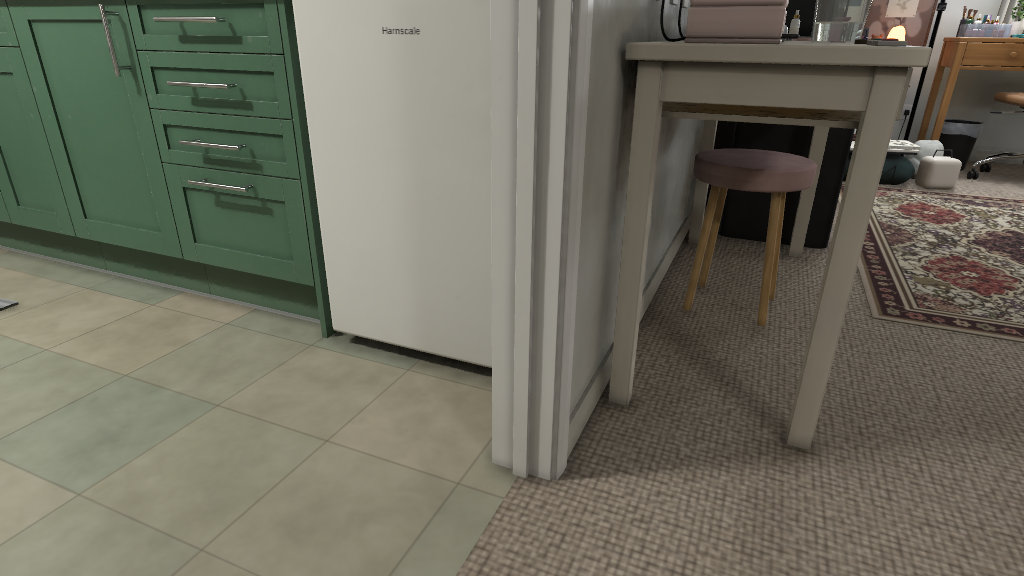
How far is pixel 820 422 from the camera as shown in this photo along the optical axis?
128.5 cm

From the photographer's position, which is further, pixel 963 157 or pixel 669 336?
pixel 963 157

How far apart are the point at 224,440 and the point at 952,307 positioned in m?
2.07

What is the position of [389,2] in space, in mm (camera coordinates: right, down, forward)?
(-243, -565, 1166)

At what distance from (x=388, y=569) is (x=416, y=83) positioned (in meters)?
0.91

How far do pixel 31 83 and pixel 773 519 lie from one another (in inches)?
87.85

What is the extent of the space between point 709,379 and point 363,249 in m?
0.90

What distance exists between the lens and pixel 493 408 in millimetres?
1099

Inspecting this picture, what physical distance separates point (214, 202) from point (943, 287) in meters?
2.30

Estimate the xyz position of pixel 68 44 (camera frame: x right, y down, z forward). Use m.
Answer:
(-1.218, -0.669, 1.617)

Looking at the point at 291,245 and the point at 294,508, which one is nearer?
the point at 294,508

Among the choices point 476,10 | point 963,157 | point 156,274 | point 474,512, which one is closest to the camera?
point 474,512

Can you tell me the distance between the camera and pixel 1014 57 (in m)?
3.37

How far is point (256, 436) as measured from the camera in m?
1.22

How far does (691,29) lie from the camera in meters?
1.05

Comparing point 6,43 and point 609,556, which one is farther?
point 6,43

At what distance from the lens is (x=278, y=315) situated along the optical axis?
5.716ft

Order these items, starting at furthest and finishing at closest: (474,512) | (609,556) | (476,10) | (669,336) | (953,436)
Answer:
(669,336) → (953,436) → (476,10) → (474,512) → (609,556)

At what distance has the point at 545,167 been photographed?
886 mm

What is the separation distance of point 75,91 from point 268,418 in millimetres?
1173

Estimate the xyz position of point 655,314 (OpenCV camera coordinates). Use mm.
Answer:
(433, 80, 1775)

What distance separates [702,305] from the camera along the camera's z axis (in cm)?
183.7

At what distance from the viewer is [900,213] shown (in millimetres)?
2803
